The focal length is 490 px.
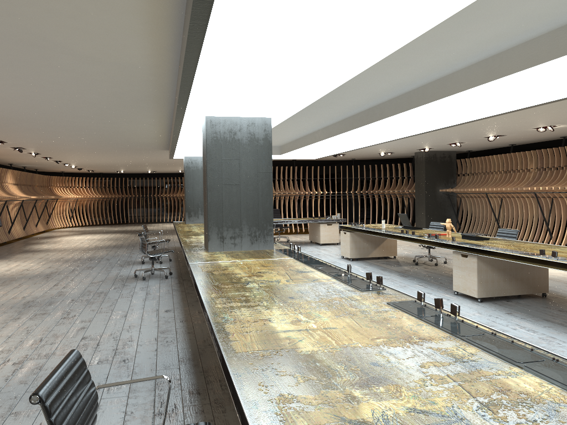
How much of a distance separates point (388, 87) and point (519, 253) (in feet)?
8.16

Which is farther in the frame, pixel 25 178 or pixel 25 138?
pixel 25 178

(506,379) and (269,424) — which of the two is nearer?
(269,424)

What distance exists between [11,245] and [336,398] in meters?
16.4

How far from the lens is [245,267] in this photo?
5.10m

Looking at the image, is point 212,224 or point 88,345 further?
point 212,224

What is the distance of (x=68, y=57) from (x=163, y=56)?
33.9 inches

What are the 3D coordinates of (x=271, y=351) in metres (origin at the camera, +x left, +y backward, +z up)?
(0.06, -2.34, -0.70)

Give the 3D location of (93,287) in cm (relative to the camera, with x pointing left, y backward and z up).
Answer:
(314, -812, -138)

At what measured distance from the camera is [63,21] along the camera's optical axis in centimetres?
358

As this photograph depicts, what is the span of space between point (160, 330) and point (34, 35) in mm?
3223

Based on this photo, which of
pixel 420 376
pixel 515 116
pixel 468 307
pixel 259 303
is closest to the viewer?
pixel 420 376

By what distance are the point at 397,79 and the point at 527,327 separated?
308 cm

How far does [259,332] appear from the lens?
2663mm

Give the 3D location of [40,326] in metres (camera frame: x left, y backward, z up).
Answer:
(2.83, -5.72, -1.42)

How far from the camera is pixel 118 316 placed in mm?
6136

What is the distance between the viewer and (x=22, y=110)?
7204mm

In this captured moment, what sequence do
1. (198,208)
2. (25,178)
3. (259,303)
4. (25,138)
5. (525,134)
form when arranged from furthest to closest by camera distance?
1. (25,178)
2. (198,208)
3. (525,134)
4. (25,138)
5. (259,303)

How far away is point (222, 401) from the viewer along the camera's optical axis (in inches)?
140

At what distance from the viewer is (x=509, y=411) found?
5.47ft

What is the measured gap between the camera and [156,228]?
22.4 m

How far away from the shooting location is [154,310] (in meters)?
6.43

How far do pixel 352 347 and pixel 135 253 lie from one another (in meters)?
11.3
